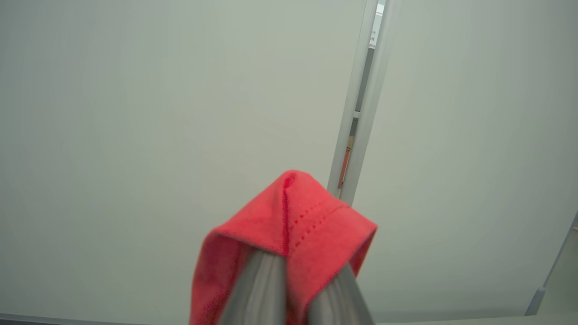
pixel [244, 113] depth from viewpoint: 20.9 in.
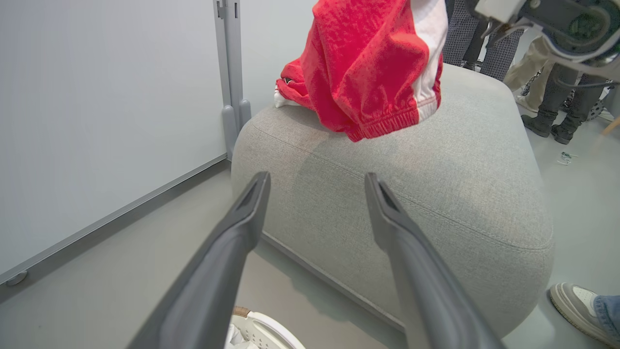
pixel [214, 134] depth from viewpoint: 27.6 in.
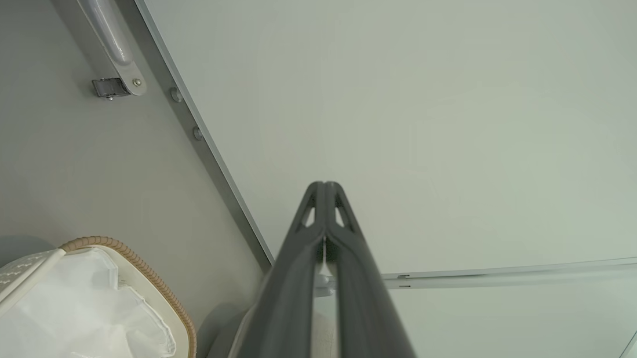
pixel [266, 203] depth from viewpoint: 30.8 in.
